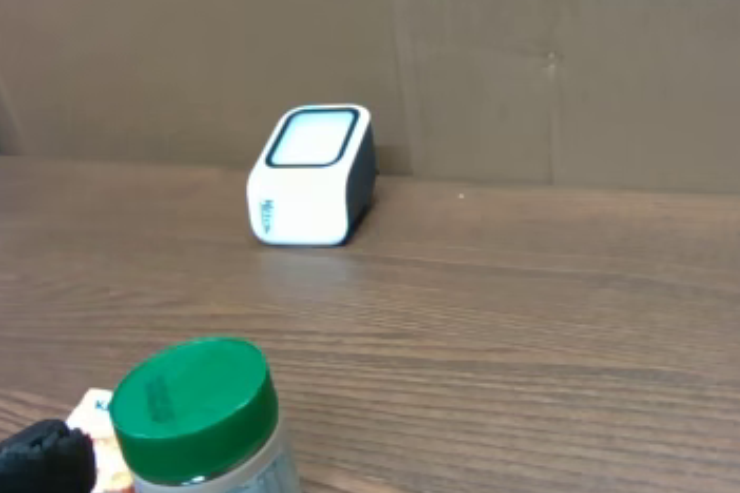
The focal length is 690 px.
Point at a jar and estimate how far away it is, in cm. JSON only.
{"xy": [197, 413], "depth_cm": 26.9}
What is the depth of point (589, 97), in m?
0.61
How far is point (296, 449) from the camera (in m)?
0.36
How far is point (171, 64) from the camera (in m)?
0.78
